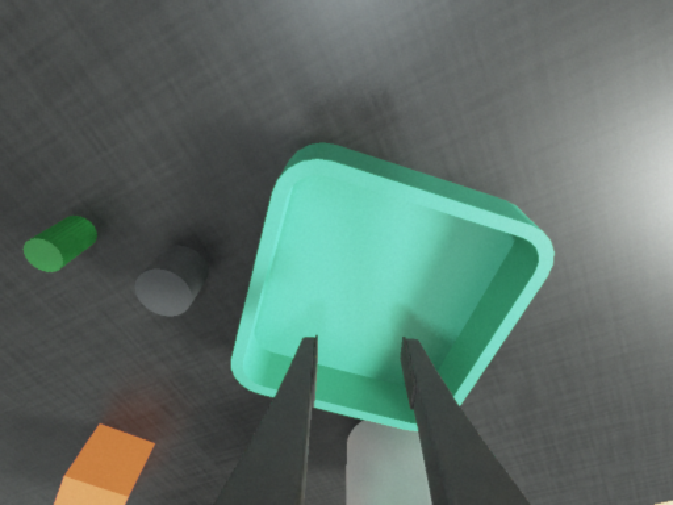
> Could you tell me the side and height adjustment to line the gripper up with the cylinder @ [172, 280]?
A. right by 77 mm; up by 15 mm
B. left by 77 mm; up by 15 mm
B
> With depth held fixed, what translation aligns the gripper with the block @ [104, 468]?
A. right by 141 mm; up by 112 mm
B. left by 141 mm; down by 112 mm
C. left by 141 mm; up by 112 mm
D. right by 141 mm; down by 112 mm
B
> am i left of the cylinder @ [385, 467]
A. No
B. Yes
B
> For the fingertips to meet the cap @ [59, 243], what sideways, vertical and forward/back shift is required?
A. right by 120 mm; up by 31 mm; forward by 24 mm
B. left by 120 mm; up by 31 mm; forward by 24 mm
C. left by 120 mm; down by 31 mm; forward by 24 mm
D. right by 120 mm; down by 31 mm; forward by 24 mm
B
> distance left right from fingers to the tray @ [383, 280]? Give it in millimetres.
Right by 13 mm
